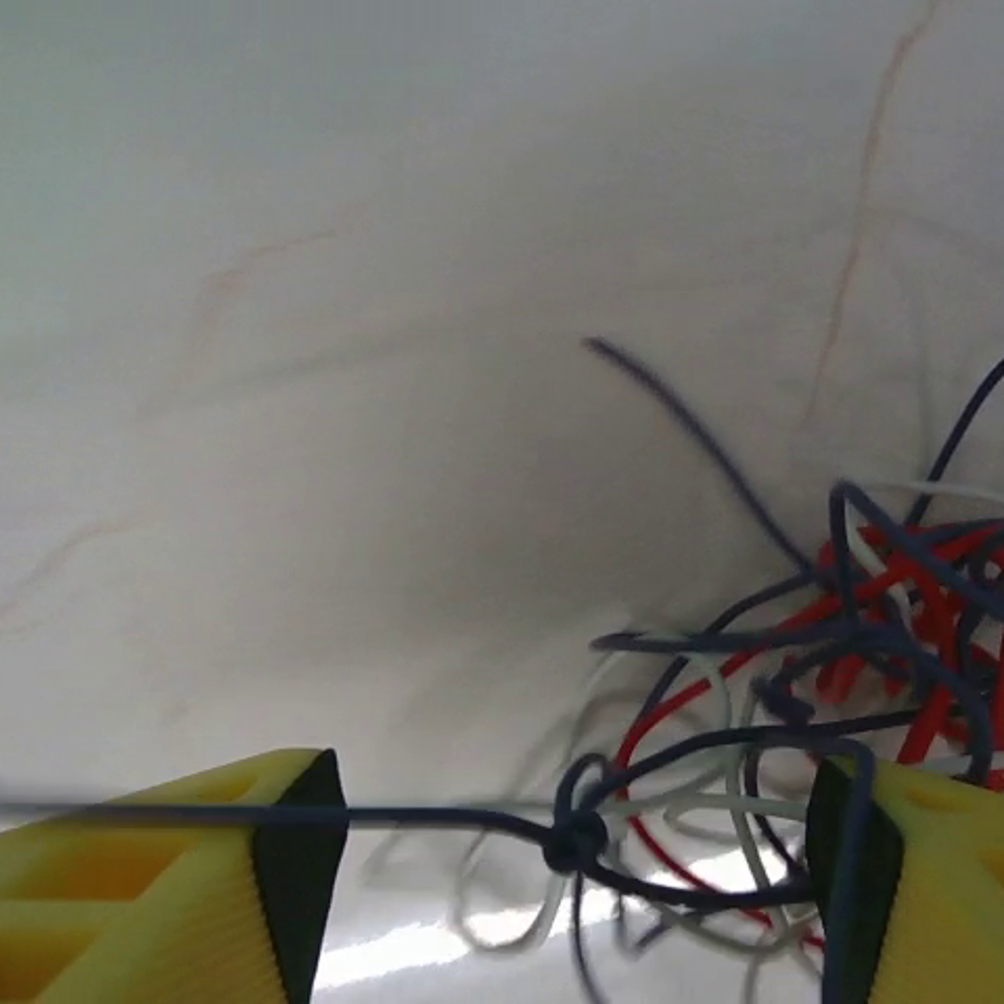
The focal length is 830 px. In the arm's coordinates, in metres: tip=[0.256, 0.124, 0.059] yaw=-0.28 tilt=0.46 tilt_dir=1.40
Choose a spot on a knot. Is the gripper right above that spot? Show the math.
Knot: at (578, 837)
Where the gripper would land: (591, 700)
Gap right in the image ≈ -0.002 m
Gap up in the image ≈ -0.023 m
Image right, in the arm's axes = (cos(yaw), sin(yaw)) = (cos(-0.28), sin(-0.28)) = (0.961, -0.276)
Image up, in the arm's axes = (-sin(yaw), cos(yaw)) = (0.276, 0.961)
Move = gap right · image right + gap up · image up = -0.002 · (0.961, -0.276) + (-0.023) · (0.276, 0.961) = (-0.008, -0.022) m
Target = tip + move = (0.256, 0.124) + (-0.008, -0.022) = (0.248, 0.102) m
Length of the move = √((-0.008)² + (-0.022)²) = 0.023 m
Lined up (within 0.02 m)? 0.023 ≥ 0.02, so no
